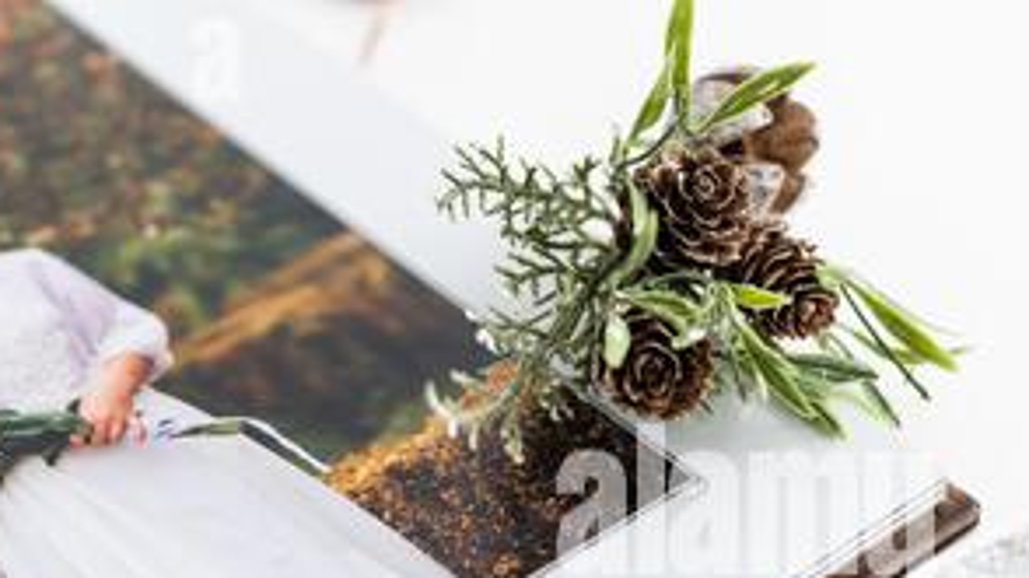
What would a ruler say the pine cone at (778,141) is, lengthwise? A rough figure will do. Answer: Around 28 mm.
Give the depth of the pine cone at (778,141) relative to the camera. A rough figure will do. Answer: Around 557 mm.
